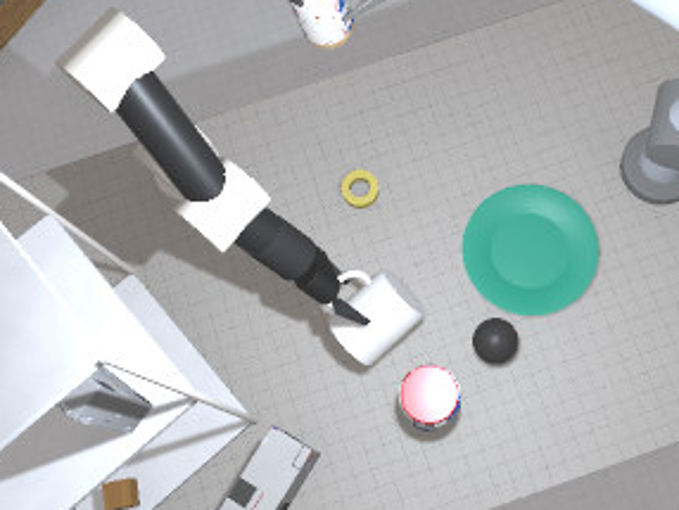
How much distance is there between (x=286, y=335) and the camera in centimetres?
148.4

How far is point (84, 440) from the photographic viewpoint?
1.14 m

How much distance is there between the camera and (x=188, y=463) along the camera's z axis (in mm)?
1440

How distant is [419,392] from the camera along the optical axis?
1335mm

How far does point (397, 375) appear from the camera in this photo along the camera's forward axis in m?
1.45

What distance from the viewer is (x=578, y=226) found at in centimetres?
146.1

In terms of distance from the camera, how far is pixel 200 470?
4.757 feet

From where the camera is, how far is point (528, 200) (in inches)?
58.29
